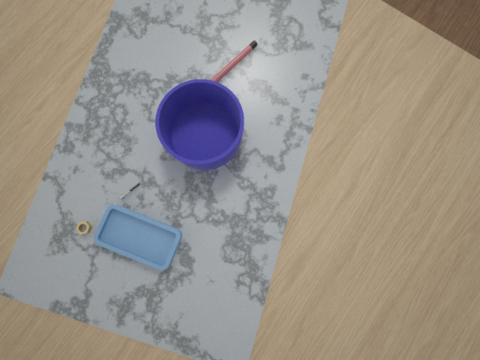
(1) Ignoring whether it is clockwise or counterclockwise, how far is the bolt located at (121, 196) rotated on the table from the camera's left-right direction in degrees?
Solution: 39 deg
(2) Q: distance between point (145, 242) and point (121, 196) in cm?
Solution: 7.1 cm
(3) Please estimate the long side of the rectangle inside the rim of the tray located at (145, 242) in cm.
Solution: 9.6 cm
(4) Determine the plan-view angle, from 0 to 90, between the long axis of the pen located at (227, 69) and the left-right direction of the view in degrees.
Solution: 45 deg
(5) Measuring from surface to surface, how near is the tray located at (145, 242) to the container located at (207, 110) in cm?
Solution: 8.4 cm
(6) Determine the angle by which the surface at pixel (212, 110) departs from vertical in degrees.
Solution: 90 deg
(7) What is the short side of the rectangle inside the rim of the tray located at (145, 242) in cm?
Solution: 4.5 cm
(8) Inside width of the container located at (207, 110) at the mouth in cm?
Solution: 10.2 cm
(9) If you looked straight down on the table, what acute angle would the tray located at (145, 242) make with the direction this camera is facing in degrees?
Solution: 69 deg
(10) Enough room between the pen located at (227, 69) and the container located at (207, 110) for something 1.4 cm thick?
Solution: no
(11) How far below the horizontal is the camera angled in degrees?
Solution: 81 deg
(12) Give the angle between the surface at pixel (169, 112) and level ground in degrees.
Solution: 87 deg
